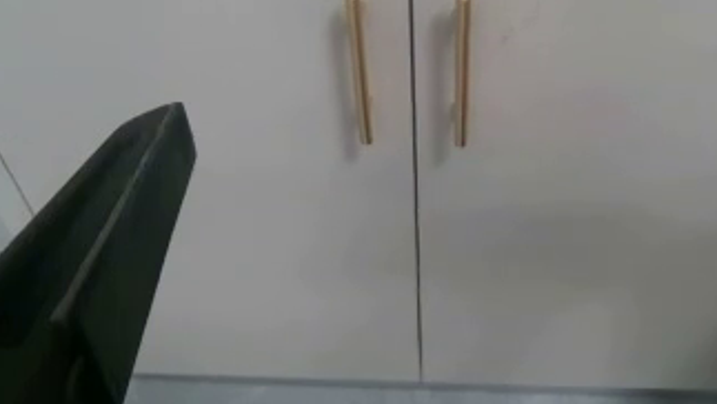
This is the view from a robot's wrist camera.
**How long would a straight line from the spot at <236, 89> to the cupboard doors near <413, 169> be?**
16.6cm.

**the depth at the spot at <584, 307>?**
77.2cm.

**Which is the more distant of the cupboard doors near <413, 169> and the spot at <369, 287>?**
The spot at <369, 287>.

**Guess how far the spot at <564, 322> is from the lens.**
79.8cm.

**What distance is the spot at <334, 123> from the camera at?**
59.7cm.

**Give me the range from the camera to the spot at <25, 45>.**
56.4cm.

**In the actual world, the spot at <564, 322> is how far from the spot at <369, 287>?**
22.2cm.

